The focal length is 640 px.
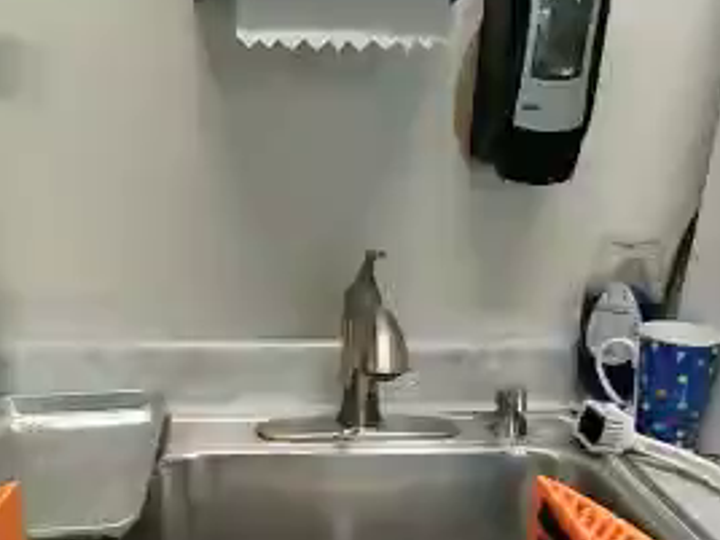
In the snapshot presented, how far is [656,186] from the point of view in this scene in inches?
36.19

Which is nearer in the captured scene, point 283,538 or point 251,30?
point 251,30

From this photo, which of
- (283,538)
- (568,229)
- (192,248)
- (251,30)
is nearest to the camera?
(251,30)

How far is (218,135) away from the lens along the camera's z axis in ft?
2.673

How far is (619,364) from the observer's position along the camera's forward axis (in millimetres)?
866

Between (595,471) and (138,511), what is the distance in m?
0.520

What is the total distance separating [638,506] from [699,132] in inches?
19.22

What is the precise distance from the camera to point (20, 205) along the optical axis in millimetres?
787

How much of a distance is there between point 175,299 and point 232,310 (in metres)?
0.079

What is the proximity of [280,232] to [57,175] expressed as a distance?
11.54 inches

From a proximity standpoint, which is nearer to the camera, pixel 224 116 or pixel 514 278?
pixel 224 116

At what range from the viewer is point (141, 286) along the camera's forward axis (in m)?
0.840

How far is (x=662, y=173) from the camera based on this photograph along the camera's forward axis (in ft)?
3.003

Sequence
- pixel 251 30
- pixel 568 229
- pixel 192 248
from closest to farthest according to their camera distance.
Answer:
pixel 251 30, pixel 192 248, pixel 568 229

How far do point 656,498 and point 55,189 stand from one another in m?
0.792

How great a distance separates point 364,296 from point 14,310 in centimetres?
47.3

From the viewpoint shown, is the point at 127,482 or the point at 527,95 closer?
the point at 127,482

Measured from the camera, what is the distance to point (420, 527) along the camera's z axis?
0.792 metres

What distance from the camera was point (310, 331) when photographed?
2.946 feet

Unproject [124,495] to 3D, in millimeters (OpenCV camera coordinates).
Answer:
(-239, 230, 607)

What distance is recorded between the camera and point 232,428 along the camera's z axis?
2.672ft

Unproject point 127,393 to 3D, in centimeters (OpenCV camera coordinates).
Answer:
(-32.2, 17.0, 84.3)

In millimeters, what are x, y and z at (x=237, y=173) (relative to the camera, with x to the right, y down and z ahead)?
(-159, -122, 830)
